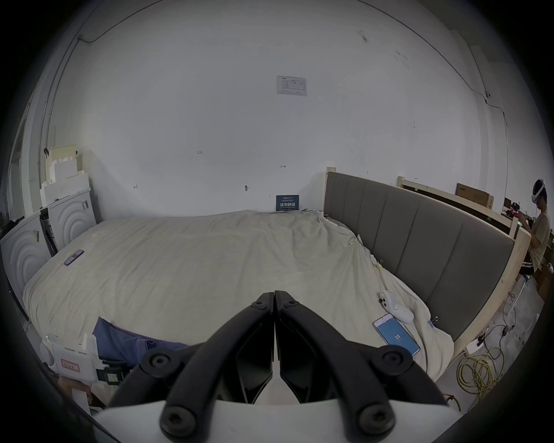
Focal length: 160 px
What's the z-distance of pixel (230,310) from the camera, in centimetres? Roughly 39.6 centimetres from the viewpoint.
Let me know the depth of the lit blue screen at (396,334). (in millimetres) Close to 281 millimetres.
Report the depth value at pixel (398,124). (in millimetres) 1095 millimetres or so.
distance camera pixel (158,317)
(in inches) The depth is 13.0 inches.
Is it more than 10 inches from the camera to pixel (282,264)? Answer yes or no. yes
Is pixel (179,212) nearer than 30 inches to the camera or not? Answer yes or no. no
